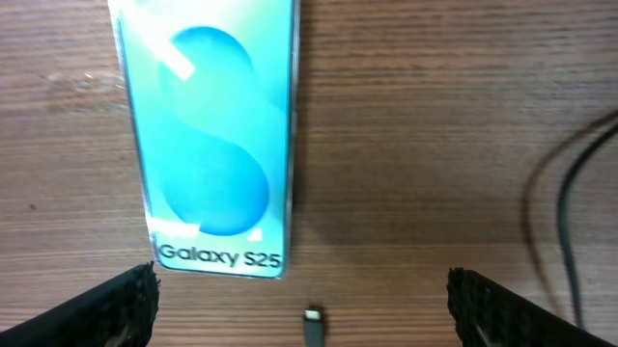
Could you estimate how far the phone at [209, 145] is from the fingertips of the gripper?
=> About 3.0 inches
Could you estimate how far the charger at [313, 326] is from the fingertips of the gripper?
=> About 4.1 inches
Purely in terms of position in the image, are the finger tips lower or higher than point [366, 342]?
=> Higher
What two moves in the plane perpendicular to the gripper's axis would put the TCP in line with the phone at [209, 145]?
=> 1.7 inches left and 0.9 inches up
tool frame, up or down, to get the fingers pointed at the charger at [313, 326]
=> Down
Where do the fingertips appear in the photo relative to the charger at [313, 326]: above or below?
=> Above
